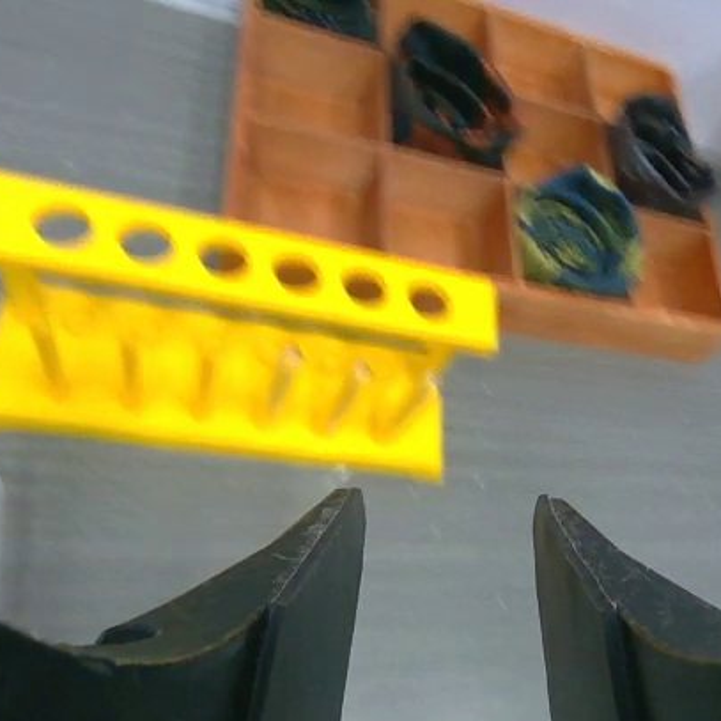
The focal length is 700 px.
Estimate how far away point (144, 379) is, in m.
0.344
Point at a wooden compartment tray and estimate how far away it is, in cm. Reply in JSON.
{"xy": [316, 163], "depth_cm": 42.6}
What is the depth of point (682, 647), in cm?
7.0
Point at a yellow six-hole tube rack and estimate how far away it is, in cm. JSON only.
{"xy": [229, 326], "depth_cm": 33.3}
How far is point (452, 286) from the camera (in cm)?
33.8
